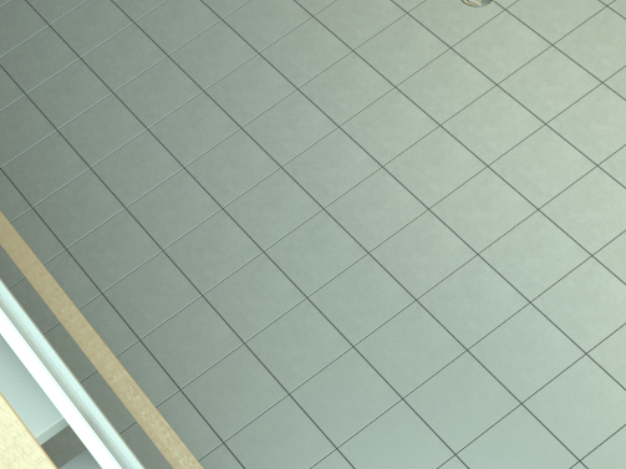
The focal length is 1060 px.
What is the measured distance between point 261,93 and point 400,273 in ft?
4.10

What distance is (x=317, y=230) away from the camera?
4641mm

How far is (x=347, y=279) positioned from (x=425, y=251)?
34 centimetres

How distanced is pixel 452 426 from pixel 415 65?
1869 mm

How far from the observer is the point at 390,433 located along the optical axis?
3.97m

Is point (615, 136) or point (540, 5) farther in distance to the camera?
point (540, 5)

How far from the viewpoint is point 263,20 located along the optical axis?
18.0 feet

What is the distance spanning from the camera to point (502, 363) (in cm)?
406

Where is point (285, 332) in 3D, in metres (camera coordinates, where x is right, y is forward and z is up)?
(-0.11, 4.35, -0.40)

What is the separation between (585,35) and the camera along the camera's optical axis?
5.01 meters

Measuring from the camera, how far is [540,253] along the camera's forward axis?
4341 mm

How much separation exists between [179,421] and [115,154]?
4.89 feet

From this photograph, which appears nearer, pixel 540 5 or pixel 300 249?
pixel 300 249

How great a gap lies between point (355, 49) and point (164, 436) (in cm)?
261

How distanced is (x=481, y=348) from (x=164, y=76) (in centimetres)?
219

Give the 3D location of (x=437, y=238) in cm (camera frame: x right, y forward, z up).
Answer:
(52, 449, -2)

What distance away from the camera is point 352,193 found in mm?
4724

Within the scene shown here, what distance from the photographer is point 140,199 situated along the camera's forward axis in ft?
16.3

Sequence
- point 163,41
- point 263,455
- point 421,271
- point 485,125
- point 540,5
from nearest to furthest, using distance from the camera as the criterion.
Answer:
point 263,455 → point 421,271 → point 485,125 → point 540,5 → point 163,41

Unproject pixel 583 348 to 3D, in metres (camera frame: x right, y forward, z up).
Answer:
(1.03, 4.03, -0.43)

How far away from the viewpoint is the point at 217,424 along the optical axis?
415 centimetres

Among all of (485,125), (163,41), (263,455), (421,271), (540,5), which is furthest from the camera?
(163,41)

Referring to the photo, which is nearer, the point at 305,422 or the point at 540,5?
the point at 305,422
